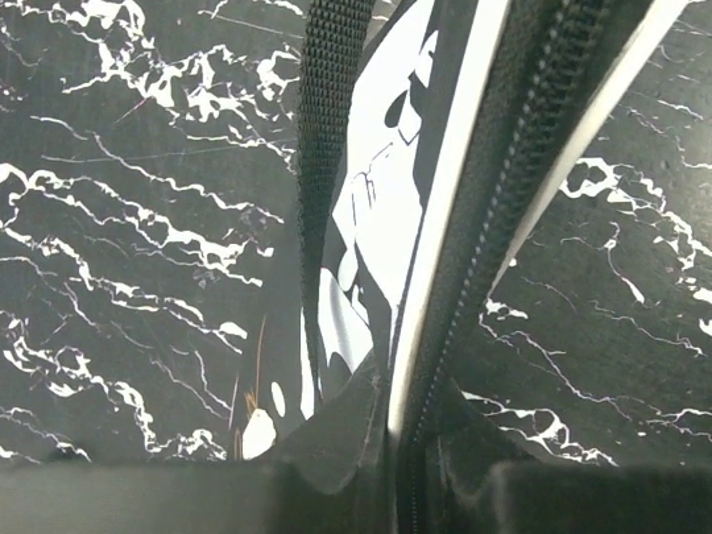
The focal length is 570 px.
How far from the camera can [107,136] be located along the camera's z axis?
43.8 centimetres

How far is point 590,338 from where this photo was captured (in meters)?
0.332

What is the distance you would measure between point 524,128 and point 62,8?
1.498 ft

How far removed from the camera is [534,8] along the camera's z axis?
0.062 metres

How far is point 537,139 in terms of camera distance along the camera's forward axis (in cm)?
6.8

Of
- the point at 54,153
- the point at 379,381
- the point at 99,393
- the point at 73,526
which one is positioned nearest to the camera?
the point at 73,526

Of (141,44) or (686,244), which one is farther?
(141,44)

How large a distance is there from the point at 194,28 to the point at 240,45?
36mm

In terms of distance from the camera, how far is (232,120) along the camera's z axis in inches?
15.59

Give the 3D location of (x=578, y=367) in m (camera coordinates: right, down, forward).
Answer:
(0.137, 0.062, 0.338)

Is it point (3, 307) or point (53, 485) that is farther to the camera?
point (3, 307)

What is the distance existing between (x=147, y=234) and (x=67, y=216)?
0.075m

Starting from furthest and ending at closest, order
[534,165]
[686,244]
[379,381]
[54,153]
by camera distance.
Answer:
[54,153] > [686,244] > [379,381] > [534,165]

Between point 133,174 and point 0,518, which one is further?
point 133,174

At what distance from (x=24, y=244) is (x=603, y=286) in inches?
17.71

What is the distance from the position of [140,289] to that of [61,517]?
45.0cm

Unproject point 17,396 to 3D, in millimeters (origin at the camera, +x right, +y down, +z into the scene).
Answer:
(-303, 117, 539)

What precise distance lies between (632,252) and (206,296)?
0.295m

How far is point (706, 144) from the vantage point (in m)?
0.288

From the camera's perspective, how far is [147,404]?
0.482 meters

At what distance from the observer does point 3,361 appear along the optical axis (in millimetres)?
537

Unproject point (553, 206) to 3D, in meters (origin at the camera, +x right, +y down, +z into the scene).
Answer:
(0.115, -0.035, 0.326)

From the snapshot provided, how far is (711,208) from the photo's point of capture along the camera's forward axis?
0.293 m
